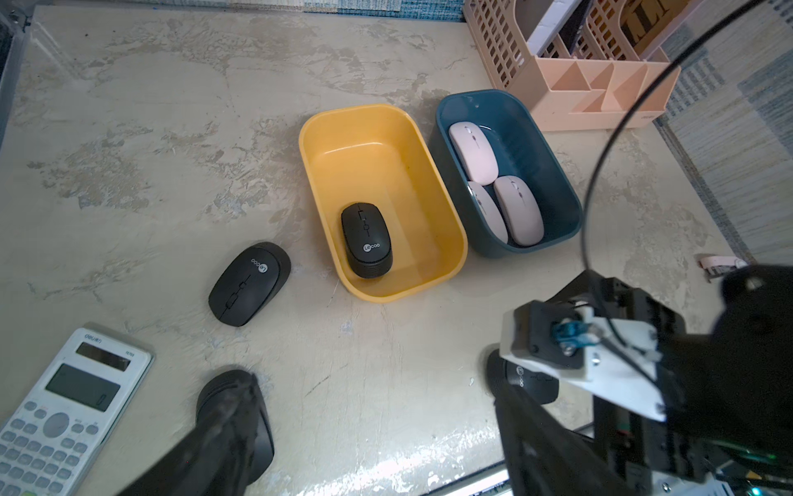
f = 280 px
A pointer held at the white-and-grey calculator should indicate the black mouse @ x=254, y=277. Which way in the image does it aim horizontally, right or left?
right
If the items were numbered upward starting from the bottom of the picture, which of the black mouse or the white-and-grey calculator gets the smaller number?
the white-and-grey calculator
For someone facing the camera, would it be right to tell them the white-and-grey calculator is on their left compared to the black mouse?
no
